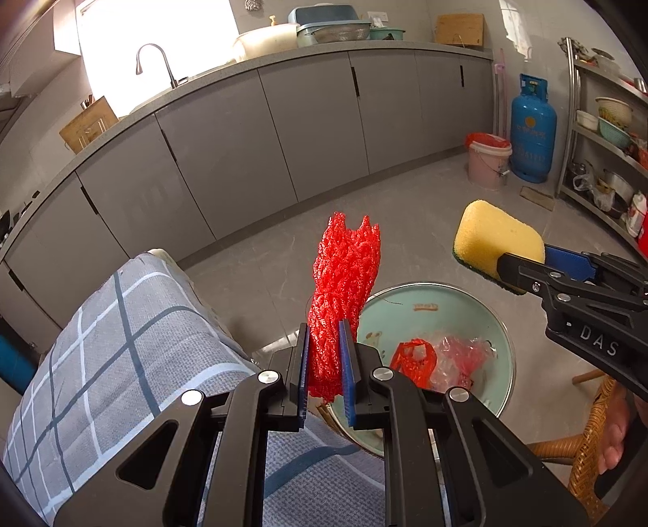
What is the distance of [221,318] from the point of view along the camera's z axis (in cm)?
87.1

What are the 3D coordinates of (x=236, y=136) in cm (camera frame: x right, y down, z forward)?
(-33.5, -51.2, 85.3)

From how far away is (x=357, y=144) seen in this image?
109.7 centimetres

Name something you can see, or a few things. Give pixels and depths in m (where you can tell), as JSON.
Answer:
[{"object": "pink bucket", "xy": [487, 159], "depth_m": 0.965}, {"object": "pale green basin", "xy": [444, 300], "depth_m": 0.299}, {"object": "wicker chair", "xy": [584, 467]}, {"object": "metal shelf rack", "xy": [607, 162]}, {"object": "red foam net sleeve", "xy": [344, 283]}, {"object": "grey checked cloth", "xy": [105, 356]}]

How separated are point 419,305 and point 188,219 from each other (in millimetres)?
995

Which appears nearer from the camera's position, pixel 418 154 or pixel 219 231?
pixel 219 231

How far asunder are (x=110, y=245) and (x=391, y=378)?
124.5 cm

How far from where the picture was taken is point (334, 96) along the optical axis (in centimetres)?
90.4

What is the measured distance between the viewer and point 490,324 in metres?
0.242

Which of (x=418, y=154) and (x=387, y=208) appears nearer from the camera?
(x=387, y=208)

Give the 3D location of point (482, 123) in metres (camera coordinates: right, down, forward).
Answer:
(1.152, -1.020, 1.301)

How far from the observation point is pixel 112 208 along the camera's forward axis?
759 millimetres

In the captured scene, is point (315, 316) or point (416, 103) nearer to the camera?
point (315, 316)

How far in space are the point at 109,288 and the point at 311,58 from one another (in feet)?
3.401

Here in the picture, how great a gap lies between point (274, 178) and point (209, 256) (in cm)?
48.5

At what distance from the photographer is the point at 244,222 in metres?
1.106

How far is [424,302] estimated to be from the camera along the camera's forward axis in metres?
0.319

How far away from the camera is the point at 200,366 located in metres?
0.183
